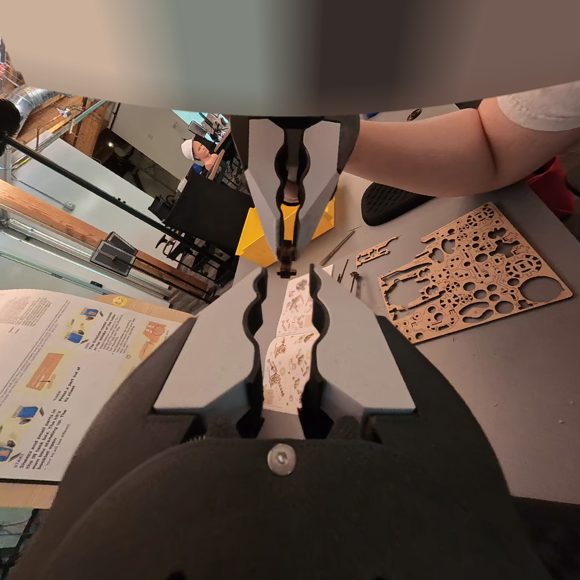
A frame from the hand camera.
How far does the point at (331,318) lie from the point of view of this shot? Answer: About 9.3 cm.
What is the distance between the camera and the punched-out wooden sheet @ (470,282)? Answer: Close to 31.1 cm.
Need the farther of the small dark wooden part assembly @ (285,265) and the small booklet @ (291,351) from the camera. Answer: That's the small booklet.
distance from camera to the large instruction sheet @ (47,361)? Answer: Looks like 41.2 cm.
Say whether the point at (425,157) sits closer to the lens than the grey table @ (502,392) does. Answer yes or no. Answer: no
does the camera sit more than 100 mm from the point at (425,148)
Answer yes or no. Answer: yes
